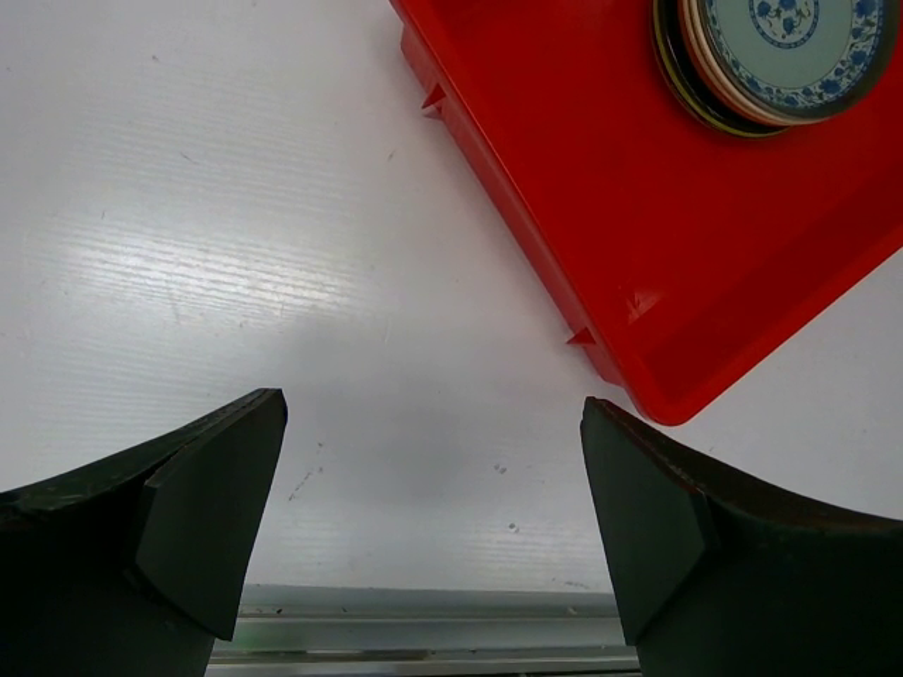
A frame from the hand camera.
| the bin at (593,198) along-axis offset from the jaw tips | 229 millimeters. |
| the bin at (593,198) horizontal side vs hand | Right. |
